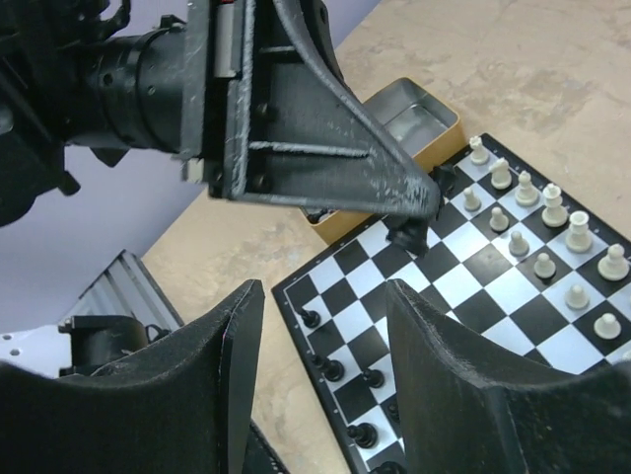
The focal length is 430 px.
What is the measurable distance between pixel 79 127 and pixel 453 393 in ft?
0.725

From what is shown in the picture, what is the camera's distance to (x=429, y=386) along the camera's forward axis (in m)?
0.084

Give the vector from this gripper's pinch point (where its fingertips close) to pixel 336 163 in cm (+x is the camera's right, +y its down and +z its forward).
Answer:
(0.6, -4.8, 2.8)

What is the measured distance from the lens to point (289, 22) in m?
0.166

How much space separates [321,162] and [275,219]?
0.370m

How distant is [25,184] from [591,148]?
444 millimetres

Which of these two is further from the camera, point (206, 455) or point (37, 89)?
point (37, 89)

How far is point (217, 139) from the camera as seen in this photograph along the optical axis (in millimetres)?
178

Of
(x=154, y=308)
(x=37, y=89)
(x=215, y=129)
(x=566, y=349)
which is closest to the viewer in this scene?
(x=215, y=129)

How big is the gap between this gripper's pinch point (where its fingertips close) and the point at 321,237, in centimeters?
30.8

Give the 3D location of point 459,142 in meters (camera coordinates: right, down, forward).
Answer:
(0.149, -0.097, 0.439)

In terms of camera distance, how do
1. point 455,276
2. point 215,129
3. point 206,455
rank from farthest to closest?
1. point 455,276
2. point 215,129
3. point 206,455

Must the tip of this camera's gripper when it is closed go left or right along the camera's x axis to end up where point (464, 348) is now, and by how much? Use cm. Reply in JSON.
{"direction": "right", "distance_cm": 2.7}

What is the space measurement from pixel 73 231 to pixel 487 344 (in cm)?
63.8

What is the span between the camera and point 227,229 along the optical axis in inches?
22.84

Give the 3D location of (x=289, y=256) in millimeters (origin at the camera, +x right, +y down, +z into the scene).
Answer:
(-30, 23, 503)

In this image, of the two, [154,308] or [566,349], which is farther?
[154,308]

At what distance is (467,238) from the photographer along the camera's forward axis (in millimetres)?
388

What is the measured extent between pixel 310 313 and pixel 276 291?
2.47 inches

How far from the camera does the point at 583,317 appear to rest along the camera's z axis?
31.0 centimetres

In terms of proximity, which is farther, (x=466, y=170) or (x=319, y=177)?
(x=466, y=170)

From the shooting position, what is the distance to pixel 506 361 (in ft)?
0.249

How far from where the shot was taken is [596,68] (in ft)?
1.430

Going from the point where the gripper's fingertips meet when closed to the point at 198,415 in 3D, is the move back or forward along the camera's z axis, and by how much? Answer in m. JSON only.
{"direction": "back", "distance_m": 0.075}

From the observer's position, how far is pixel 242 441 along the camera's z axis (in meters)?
0.110

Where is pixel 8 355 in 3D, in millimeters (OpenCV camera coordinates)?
(-225, 87, 315)

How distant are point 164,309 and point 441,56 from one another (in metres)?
0.487
